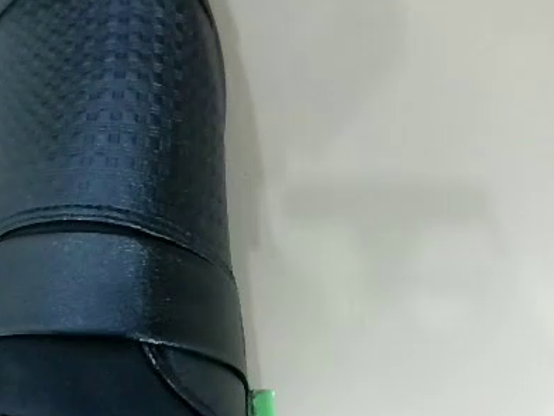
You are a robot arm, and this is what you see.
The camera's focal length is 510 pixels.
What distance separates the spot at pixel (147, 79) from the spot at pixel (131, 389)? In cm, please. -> 6.7 cm
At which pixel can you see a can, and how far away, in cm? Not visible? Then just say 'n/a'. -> n/a
